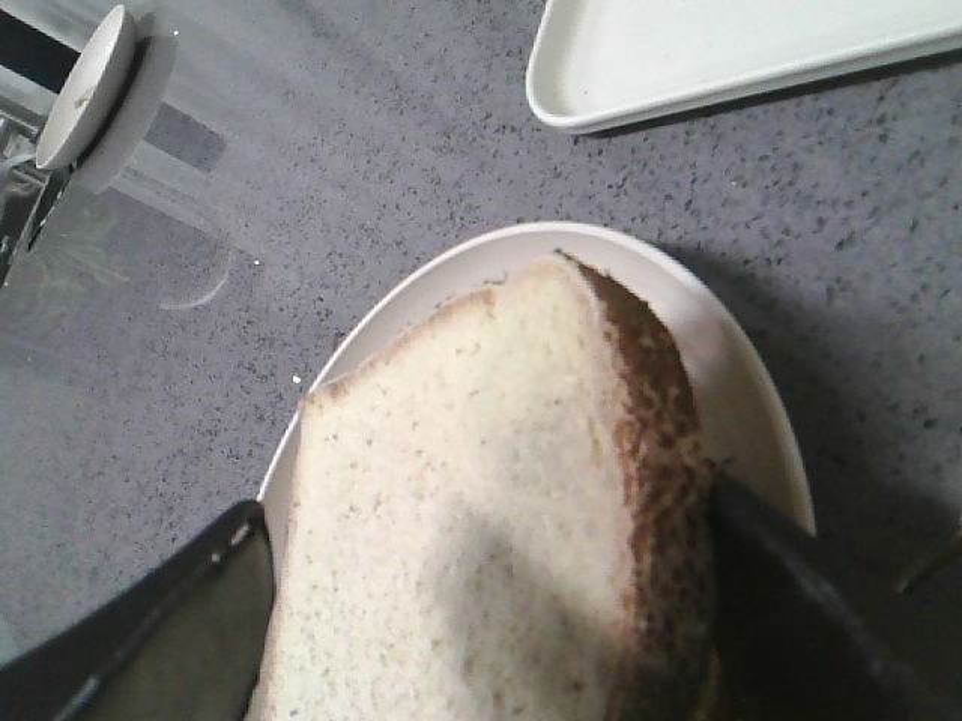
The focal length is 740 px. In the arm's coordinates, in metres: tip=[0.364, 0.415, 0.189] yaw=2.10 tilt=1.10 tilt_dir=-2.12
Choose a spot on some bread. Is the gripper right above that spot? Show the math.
Bread: at (499, 559)
Spot straight below the gripper: (506, 549)
Gap right in the picture ≈ -0.003 m
Gap up in the picture ≈ -0.001 m
Picture right, in the arm's axes = (cos(yaw), sin(yaw)) = (cos(2.10), sin(2.10)) = (-0.505, 0.863)
Picture up, in the arm's axes = (-sin(yaw), cos(yaw)) = (-0.863, -0.505)
Move = gap right × picture right + gap up × picture up = -0.003 × (-0.505, 0.863) + (-0.001) × (-0.863, -0.505) = (0.002, -0.002) m
Target = tip + move = (0.364, 0.415) + (0.002, -0.002) = (0.366, 0.413) m
Distance to move = √(0.002² + (-0.002)²) = 0.003 m
Lined up (within 0.02 m)? 0.003 < 0.02, so yes
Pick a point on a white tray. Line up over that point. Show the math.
White tray: at (612, 63)
Spot straight below the gripper: (506, 549)
Gap right in the picture ≈ -0.002 m
Gap up in the picture ≈ 0.174 m
Picture right, in the arm's axes = (cos(yaw), sin(yaw)) = (cos(2.10), sin(2.10)) = (-0.505, 0.863)
Picture up, in the arm's axes = (-sin(yaw), cos(yaw)) = (-0.863, -0.505)
Move = gap right × picture right + gap up × picture up = -0.002 × (-0.505, 0.863) + 0.174 × (-0.863, -0.505) = (-0.149, -0.090) m
Target = tip + move = (0.364, 0.415) + (-0.149, -0.090) = (0.215, 0.325) m
Distance to move = √((-0.149)² + (-0.090)²) = 0.174 m
Already lined up (within 0.02 m)? 0.174 ≥ 0.02, so no
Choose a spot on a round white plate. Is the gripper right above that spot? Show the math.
Round white plate: at (749, 439)
Spot straight below the gripper: (506, 549)
Gap right in the picture ≈ 0.026 m
Gap up in the picture ≈ 0.023 m
Picture right, in the arm's axes = (cos(yaw), sin(yaw)) = (cos(2.10), sin(2.10)) = (-0.505, 0.863)
Picture up, in the arm's axes = (-sin(yaw), cos(yaw)) = (-0.863, -0.505)
Move = gap right × picture right + gap up × picture up = 0.026 × (-0.505, 0.863) + 0.023 × (-0.863, -0.505) = (-0.033, 0.011) m
Target = tip + move = (0.364, 0.415) + (-0.033, 0.011) = (0.331, 0.426) m
Distance to move = √((-0.033)² + 0.011²) = 0.035 m
Lined up (within 0.02 m)? 0.035 ≥ 0.02, so no
